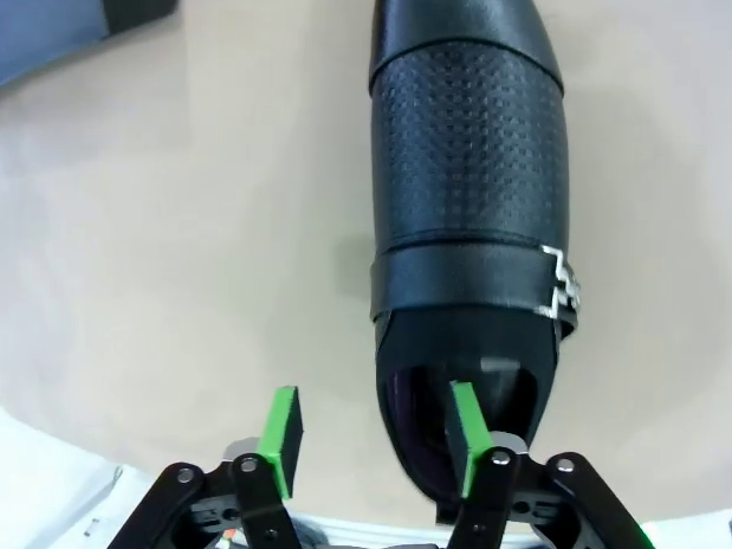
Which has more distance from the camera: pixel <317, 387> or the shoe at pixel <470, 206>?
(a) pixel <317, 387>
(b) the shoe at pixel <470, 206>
a
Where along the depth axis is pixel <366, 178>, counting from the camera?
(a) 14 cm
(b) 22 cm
b
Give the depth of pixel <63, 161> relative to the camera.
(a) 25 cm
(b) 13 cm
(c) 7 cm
a
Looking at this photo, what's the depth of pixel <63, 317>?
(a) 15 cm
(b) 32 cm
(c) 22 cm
b
